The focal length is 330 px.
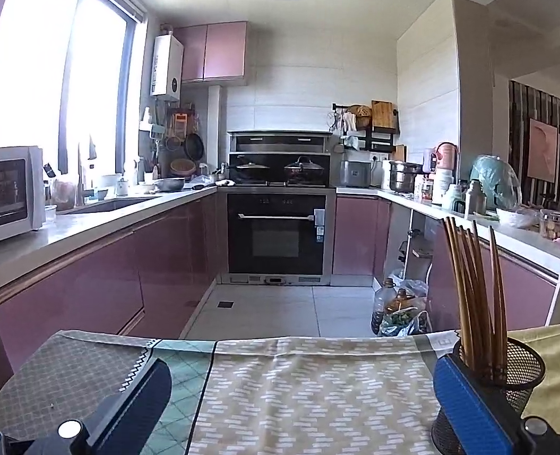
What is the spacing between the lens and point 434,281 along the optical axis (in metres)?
1.402

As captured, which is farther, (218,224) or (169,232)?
(218,224)

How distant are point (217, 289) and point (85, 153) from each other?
1.549 meters

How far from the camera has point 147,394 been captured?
86 millimetres

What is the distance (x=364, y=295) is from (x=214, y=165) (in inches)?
68.28

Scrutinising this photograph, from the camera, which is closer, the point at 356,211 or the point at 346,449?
the point at 346,449

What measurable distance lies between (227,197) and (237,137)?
27.43 inches

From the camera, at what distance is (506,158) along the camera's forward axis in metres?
2.914

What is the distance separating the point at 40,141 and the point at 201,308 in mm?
1523

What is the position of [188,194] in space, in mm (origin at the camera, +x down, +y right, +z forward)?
(-204, -538, 1878)

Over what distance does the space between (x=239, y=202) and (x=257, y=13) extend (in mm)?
1650

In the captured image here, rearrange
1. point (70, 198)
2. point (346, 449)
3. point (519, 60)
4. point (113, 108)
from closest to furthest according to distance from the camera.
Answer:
point (346, 449), point (70, 198), point (113, 108), point (519, 60)

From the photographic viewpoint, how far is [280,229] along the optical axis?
2.545 m

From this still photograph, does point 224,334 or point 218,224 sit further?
point 218,224

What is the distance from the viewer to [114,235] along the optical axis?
3.286 ft

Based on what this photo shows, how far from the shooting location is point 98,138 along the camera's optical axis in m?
1.978

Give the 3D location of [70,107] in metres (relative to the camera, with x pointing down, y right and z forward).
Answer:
(-0.749, -1.248, 1.562)

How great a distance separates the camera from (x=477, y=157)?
67.86 inches

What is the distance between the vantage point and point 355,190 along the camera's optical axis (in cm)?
244.5

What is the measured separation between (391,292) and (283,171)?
1.373 meters

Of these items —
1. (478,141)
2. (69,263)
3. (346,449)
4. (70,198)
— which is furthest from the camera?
(478,141)

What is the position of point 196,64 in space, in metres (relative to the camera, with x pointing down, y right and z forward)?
(-1.457, -0.748, 2.584)

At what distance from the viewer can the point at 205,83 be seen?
2.730m
